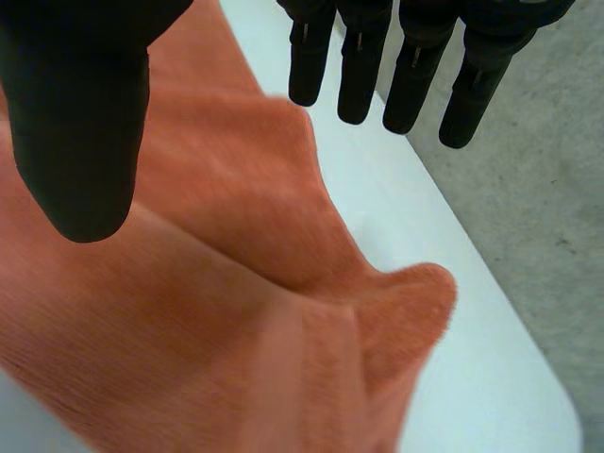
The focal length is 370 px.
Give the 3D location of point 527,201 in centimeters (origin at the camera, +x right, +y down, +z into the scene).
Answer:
(32.6, -3.1, 52.6)

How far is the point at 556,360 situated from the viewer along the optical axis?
0.535 metres

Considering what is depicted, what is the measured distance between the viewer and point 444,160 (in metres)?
0.592

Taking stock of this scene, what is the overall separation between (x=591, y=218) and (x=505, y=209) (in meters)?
0.102

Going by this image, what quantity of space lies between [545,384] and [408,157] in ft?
1.231

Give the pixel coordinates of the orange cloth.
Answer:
(237, 312)

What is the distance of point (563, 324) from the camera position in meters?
0.523

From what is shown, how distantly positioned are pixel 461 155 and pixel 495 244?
0.480 ft

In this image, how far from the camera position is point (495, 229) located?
0.559 metres

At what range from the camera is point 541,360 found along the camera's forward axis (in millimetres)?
529

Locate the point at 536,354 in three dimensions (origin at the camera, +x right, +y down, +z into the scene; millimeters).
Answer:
(342, 189, 530)

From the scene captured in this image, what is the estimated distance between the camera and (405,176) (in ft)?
1.812

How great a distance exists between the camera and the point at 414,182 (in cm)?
56.2

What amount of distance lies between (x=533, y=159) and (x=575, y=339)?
260mm

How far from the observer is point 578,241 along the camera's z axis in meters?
0.496
